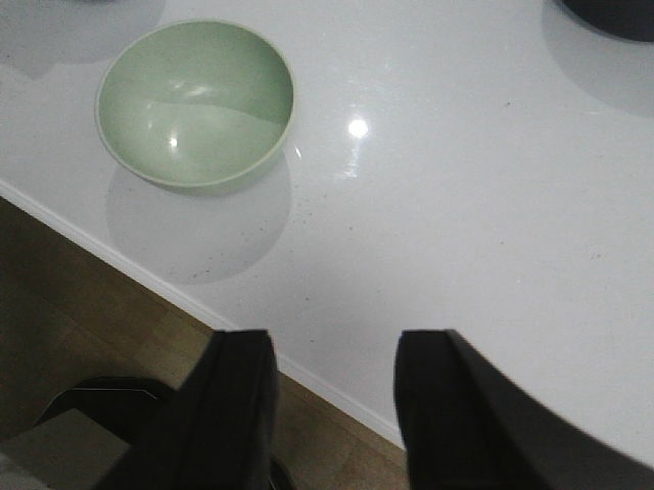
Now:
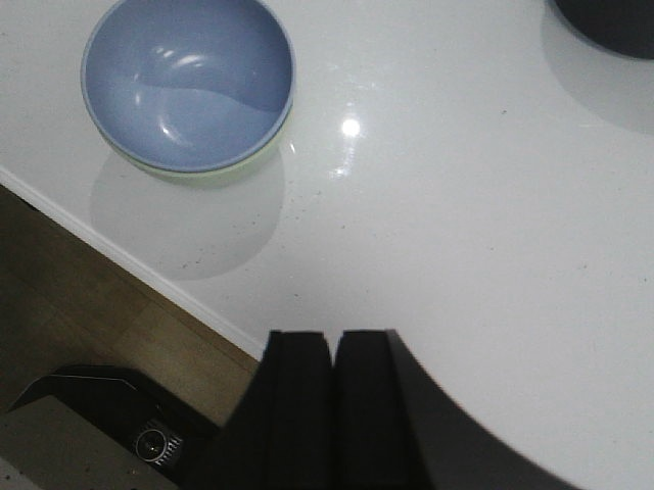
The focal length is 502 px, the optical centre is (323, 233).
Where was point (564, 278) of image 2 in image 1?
[577, 268]
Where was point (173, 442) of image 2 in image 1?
hidden
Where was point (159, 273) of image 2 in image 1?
[171, 283]
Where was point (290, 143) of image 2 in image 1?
[295, 147]
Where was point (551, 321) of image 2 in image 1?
[566, 312]
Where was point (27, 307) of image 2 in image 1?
[47, 323]
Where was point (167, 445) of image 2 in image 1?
hidden
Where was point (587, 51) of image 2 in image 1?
[589, 38]
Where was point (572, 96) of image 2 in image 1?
[577, 84]
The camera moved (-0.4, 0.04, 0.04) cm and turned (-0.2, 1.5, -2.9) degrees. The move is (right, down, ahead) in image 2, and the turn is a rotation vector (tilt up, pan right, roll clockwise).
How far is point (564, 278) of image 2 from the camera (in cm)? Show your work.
Match in image 1: (577, 268)
Lens distortion: small
Corrected for the turn = (577, 268) rotated by (0.2, -1.5, 2.9) degrees = (559, 278)
Shift in x = 559 − 564 = -5 px, too small to triangulate
Estimated depth ≈ 36.4 cm
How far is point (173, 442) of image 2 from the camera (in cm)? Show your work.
Match in image 1: hidden, so can't triangulate
Estimated depth ≈ 90.0 cm
